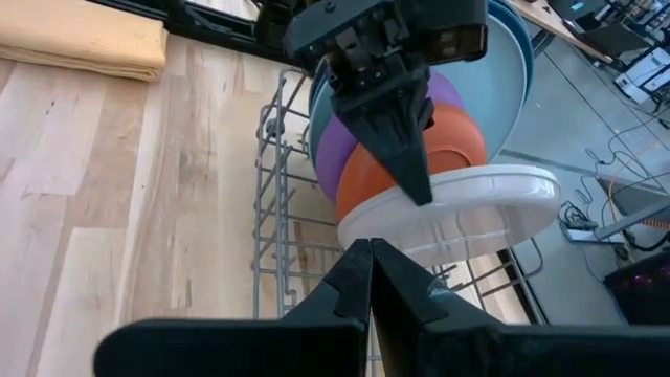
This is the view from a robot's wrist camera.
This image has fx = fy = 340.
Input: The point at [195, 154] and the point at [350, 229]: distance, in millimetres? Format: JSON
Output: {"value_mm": 256}
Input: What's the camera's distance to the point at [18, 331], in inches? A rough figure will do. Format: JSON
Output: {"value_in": 10}
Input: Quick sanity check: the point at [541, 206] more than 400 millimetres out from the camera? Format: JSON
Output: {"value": false}
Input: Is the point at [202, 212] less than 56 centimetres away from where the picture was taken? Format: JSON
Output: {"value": true}
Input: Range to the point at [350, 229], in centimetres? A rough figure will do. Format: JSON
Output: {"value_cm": 25}
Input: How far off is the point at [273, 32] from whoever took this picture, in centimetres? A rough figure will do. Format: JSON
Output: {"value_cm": 56}
